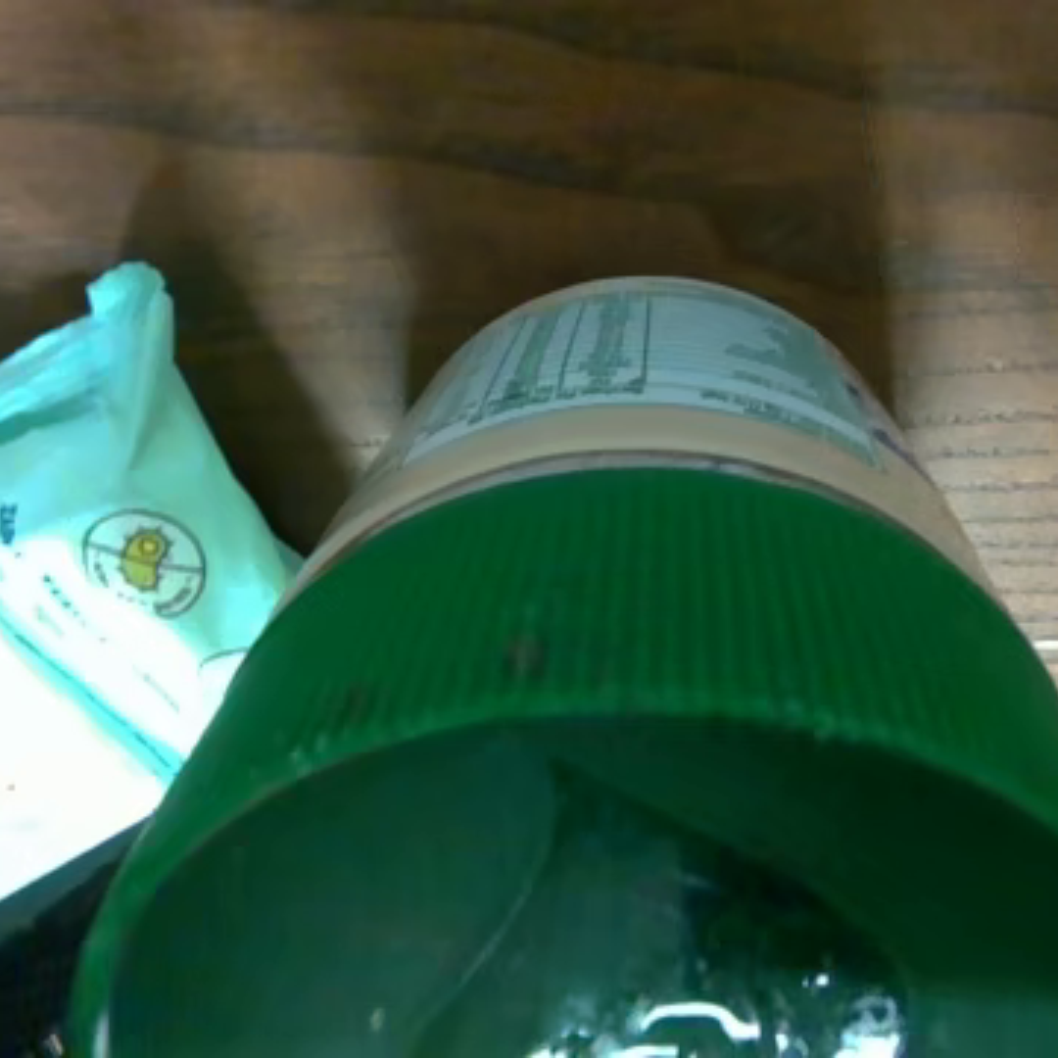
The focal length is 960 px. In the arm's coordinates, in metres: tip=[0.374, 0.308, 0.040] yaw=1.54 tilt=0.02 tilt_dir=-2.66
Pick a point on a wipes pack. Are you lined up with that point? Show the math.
Wipes pack: at (10, 559)
Spot straight below the gripper: (668, 630)
Error right in the image ~ -0.072 m
Error up in the image ~ 0.025 m
Image right, in the arm's axes = (cos(yaw), sin(yaw)) = (cos(1.54), sin(1.54)) = (0.031, 1.000)
Image up, in the arm's axes = (-sin(yaw), cos(yaw)) = (-1.000, 0.031)
Move = error right * image right + error up * image up = -0.072 * (0.031, 1.000) + 0.025 * (-1.000, 0.031) = (-0.027, -0.071) m
Target = tip + move = (0.374, 0.308) + (-0.027, -0.071) = (0.347, 0.237) m
Length of the move = sqrt((-0.027)**2 + (-0.071)**2) = 0.076 m
Lined up (within 0.02 m)? 0.076 >= 0.02, so no
